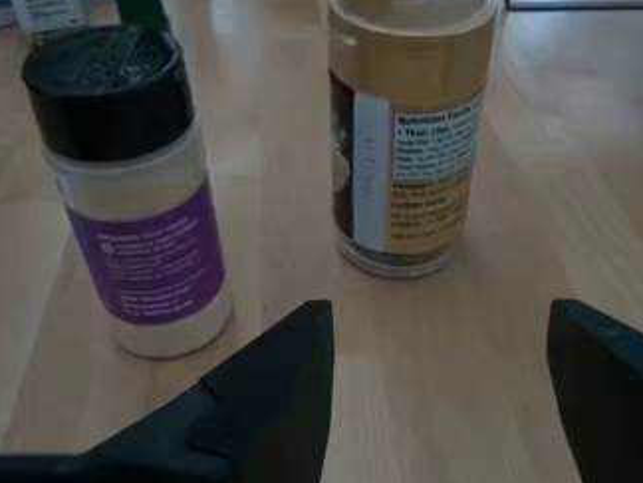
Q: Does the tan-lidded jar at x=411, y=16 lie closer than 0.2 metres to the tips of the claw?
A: Yes
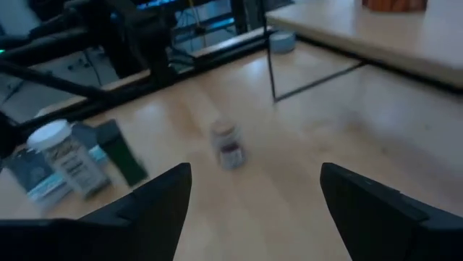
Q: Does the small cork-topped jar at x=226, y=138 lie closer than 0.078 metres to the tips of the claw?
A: No
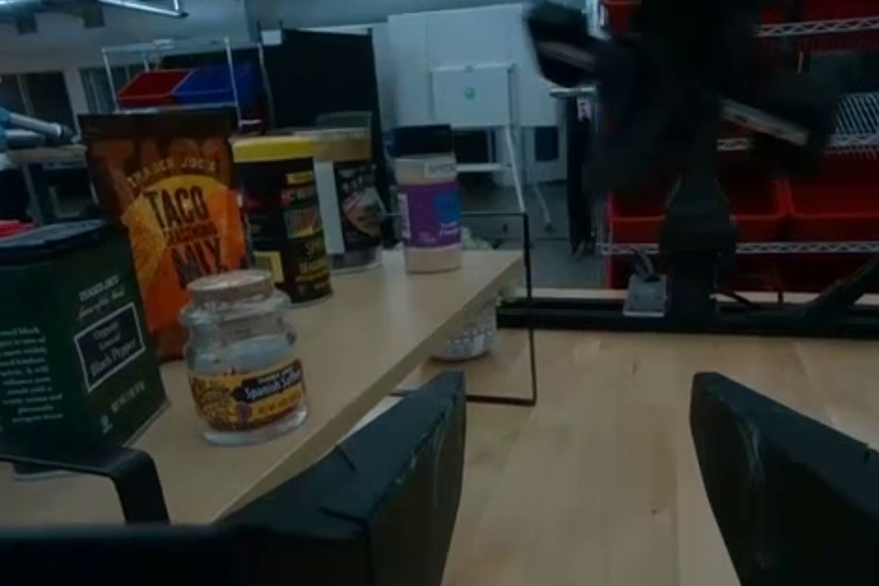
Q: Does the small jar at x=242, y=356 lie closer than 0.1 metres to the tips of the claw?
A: No
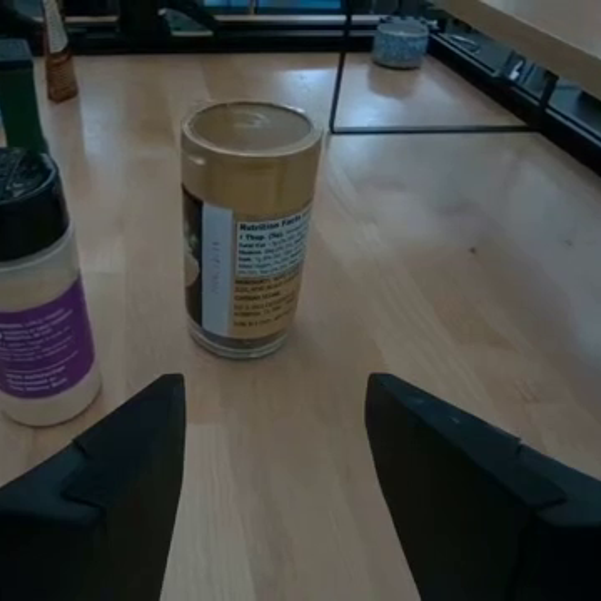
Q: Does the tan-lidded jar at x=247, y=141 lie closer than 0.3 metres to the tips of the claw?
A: Yes
